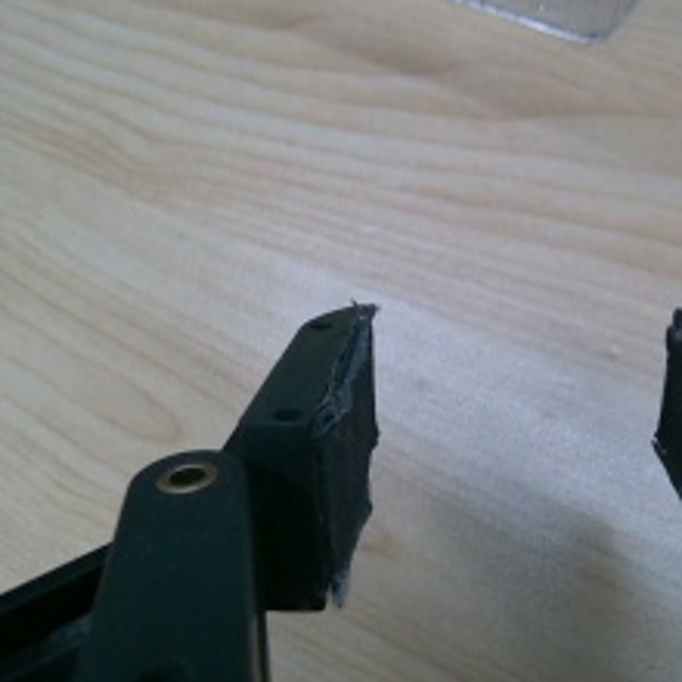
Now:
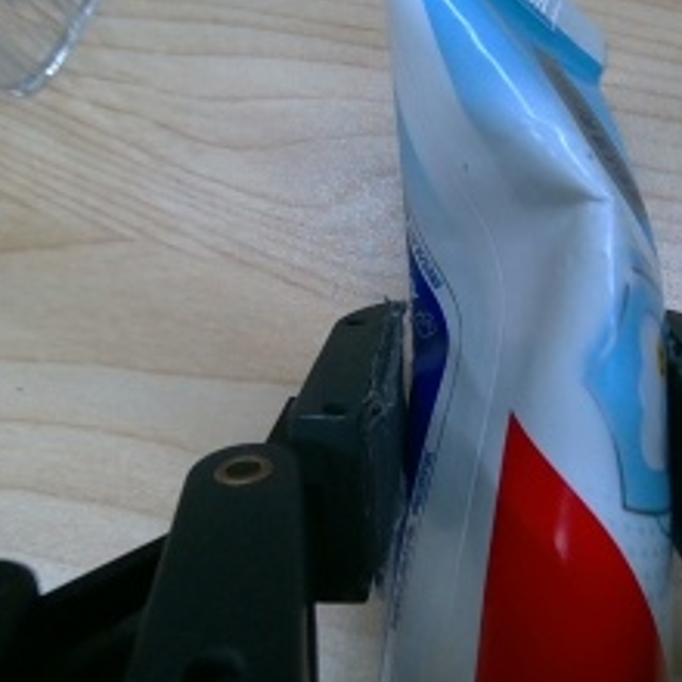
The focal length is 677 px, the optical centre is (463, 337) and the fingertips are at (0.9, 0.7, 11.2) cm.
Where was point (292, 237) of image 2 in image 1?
out of view
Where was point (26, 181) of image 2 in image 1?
[600, 83]
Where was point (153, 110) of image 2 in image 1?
[677, 59]
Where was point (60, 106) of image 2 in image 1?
[616, 51]
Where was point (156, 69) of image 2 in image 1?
[675, 41]
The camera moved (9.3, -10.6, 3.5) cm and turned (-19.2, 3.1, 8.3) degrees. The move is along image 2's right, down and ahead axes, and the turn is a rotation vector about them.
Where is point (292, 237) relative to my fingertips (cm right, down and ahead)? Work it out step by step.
In image 1: out of view, so can't triangulate
Depth: about 11.8 cm
Right of the camera = (x - centre x) * depth / focal length = (292 - 463) * 11.8 / 677 = -3.0 cm
Down from the camera = (y - centre y) * depth / focal length = (237 - 337) * 11.8 / 677 = -1.7 cm
From the fingertips = (right, down, depth) - fingertips = (-3.0, -1.7, 11.8) - (0.9, 0.7, 11.2) = (-3.9, -2.4, 0.6) cm
Between the fingers? no
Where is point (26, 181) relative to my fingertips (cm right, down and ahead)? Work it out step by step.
In image 1: (600, 83)
Lens distortion: small
With the camera's turn undone = (600, 83) rotated by (19.2, -3.1, -8.3) degrees = (523, -242)
Disparity in x = 523 - 26 = 497 px
Pixels from centre = 523 - 463 = 60 px
Depth = (focal length * move right - pixels from centre * move ahead) / disparity = (677 * 9.3 - 60 * 3.5) / 497 = (6296.1 - 210) / 497 = 6086.1 / 497 = 12.2 cm
Right of the camera = (x - centre x) * depth / focal length = (26 - 463) * 12.2 / 677 = -7.9 cm
Down from the camera = (y - centre y) * depth / focal length = (181 - 337) * 12.2 / 677 = -2.8 cm
From the fingertips = (right, down, depth) - fingertips = (-7.9, -2.8, 12.2) - (0.9, 0.7, 11.2) = (-8.8, -3.5, 1.0) cm
Between the fingers? no
